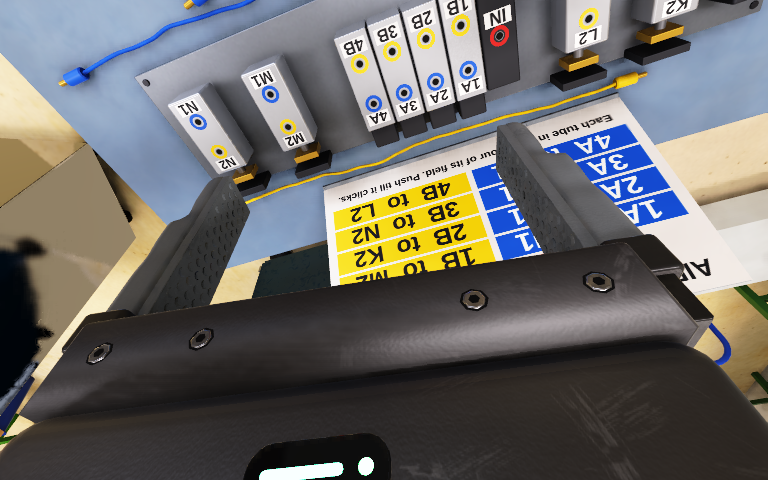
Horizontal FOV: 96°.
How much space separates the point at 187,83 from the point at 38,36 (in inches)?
6.25

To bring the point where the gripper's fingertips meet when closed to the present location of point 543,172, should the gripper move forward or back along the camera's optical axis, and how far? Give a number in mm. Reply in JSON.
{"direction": "back", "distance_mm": 42}

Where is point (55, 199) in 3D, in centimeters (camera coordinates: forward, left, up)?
(113.1, 106.4, 13.1)

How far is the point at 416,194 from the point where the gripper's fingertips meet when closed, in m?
0.334

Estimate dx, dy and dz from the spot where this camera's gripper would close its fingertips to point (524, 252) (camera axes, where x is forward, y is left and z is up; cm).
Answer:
(25.0, -16.9, -4.4)

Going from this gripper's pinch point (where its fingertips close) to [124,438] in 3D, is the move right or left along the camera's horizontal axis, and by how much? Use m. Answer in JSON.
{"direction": "left", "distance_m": 0.030}

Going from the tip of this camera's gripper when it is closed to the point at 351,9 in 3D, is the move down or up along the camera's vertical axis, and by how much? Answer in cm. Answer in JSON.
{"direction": "up", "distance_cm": 21.8}

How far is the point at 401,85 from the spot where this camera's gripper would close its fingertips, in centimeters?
27.5

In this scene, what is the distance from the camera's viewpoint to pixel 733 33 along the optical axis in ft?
1.365

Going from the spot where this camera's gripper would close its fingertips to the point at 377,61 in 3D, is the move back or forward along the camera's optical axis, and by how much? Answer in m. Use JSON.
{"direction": "forward", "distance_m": 0.242}

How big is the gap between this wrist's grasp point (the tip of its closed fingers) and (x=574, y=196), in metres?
0.083

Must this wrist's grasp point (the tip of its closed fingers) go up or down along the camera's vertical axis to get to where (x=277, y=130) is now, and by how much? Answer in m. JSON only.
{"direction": "up", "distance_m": 0.102}

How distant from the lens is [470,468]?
1.63 inches

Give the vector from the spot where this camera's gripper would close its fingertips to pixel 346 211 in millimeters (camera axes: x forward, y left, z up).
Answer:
(350, 45, 12)

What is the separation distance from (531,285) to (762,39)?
61.6 centimetres

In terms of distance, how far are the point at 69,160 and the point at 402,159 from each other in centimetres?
129.0

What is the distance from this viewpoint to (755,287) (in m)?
2.146

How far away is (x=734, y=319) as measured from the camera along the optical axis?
93.09 inches

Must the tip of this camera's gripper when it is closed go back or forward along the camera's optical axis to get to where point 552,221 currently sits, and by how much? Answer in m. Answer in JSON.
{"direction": "back", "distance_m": 0.051}

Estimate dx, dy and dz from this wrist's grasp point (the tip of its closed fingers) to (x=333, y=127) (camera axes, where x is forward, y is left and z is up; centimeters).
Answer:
(31.0, 5.8, 11.9)
